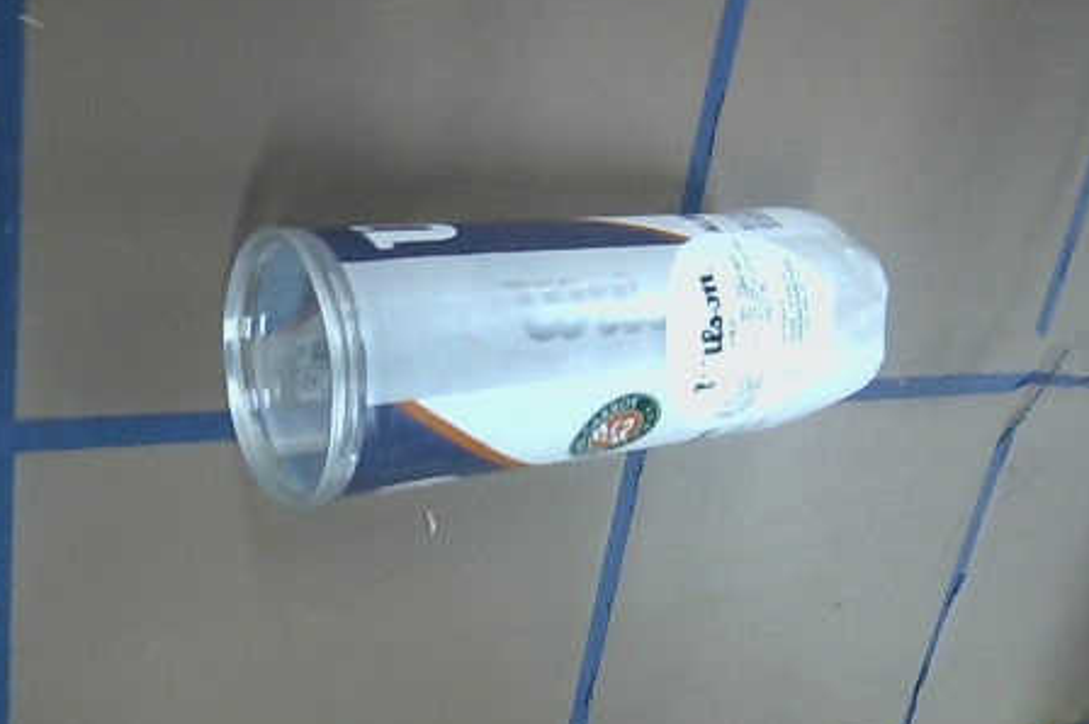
Query: Need depth of the can from the camera. [cm]
Result: Roughly 31.0 cm.
Query: Can you estimate how wide the can actually is? [cm]
Result: Just about 6.9 cm.
Query: Longest side of the can — how long? [cm]
Result: Roughly 21.9 cm at its longest.
